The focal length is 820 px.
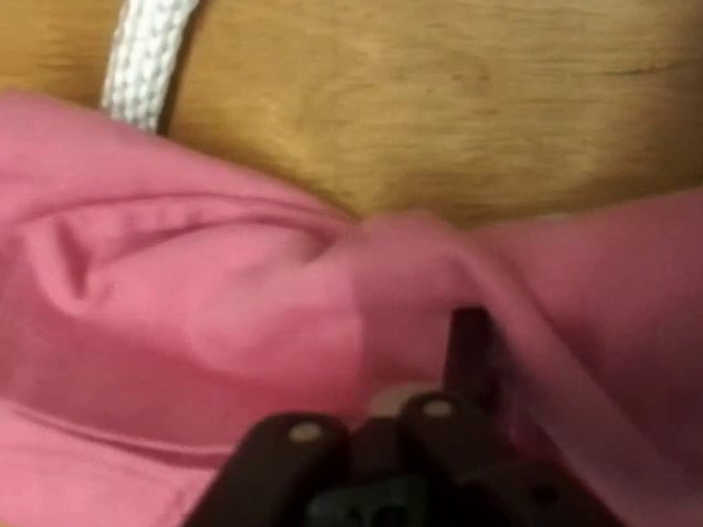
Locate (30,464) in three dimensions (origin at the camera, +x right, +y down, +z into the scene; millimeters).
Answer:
(-65, 42, 188)

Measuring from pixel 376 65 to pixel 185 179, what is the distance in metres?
0.049

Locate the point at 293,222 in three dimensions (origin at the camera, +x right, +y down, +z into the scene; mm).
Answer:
(-12, -9, 187)

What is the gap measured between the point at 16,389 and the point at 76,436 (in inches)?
0.59

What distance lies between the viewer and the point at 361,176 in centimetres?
19.6

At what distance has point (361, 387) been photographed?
17.2 centimetres

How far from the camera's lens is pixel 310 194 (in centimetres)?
19.0

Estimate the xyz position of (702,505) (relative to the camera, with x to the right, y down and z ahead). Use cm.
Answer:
(6.6, 4.6, 14.7)

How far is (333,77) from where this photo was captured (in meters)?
0.192

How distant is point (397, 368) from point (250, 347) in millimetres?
31

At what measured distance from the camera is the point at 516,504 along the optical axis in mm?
91

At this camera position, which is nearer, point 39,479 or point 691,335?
point 691,335

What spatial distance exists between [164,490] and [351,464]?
0.246 feet

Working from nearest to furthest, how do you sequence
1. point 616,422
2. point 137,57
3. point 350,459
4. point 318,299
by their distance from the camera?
point 350,459, point 616,422, point 318,299, point 137,57

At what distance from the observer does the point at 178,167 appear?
18.4 centimetres

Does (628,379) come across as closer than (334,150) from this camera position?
Yes

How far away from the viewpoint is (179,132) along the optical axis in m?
0.206

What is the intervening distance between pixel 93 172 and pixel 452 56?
3.15 inches

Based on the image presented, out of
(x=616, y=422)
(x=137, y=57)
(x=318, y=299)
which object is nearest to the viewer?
(x=616, y=422)

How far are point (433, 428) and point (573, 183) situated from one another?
3.39 inches

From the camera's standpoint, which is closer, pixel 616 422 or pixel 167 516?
pixel 616 422

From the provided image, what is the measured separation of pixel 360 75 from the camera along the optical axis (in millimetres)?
190

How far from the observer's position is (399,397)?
0.484ft
